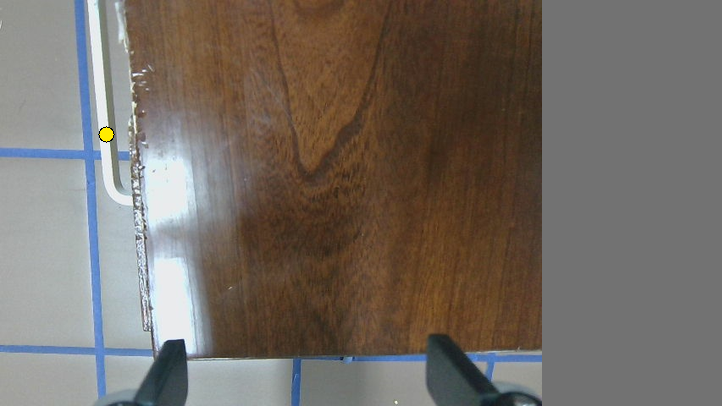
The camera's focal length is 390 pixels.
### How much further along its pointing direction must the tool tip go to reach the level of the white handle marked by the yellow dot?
approximately 12.7 cm

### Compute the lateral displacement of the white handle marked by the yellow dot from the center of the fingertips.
left: 13.1 cm

